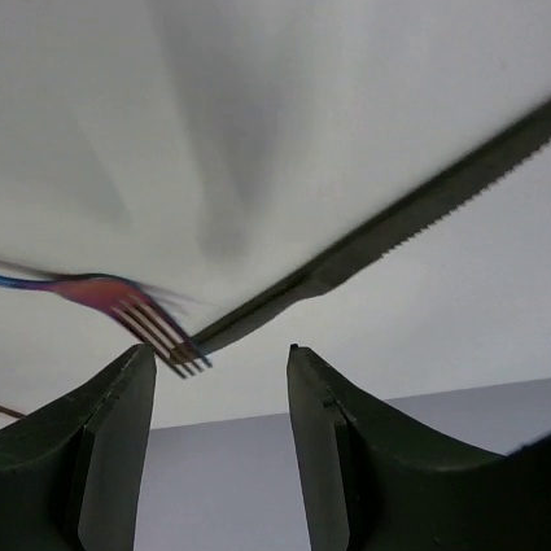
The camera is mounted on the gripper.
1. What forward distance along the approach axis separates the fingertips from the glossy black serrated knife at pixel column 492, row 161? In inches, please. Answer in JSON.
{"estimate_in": 1.5}
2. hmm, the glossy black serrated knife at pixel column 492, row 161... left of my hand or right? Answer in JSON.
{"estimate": "right"}
